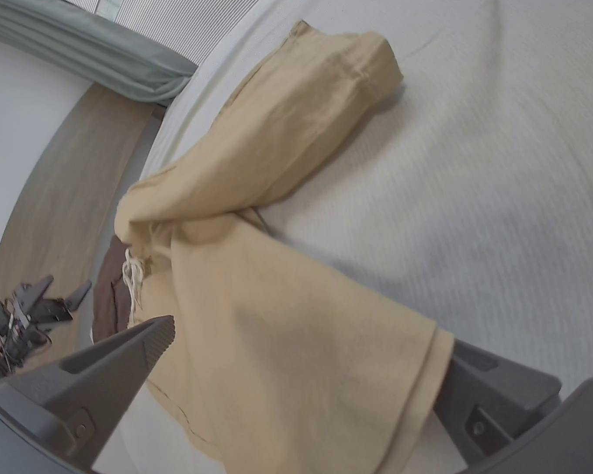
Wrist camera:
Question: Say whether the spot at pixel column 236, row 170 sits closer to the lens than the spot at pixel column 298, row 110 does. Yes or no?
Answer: no

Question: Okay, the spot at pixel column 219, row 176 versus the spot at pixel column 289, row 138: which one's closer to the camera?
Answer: spot at pixel column 289, row 138

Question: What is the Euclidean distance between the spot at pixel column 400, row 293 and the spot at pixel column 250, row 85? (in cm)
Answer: 29.4

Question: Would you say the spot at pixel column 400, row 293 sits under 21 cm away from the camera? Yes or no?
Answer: yes

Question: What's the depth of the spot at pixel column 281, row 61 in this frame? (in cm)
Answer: 21.6

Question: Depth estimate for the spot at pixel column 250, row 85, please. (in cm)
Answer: 25.4

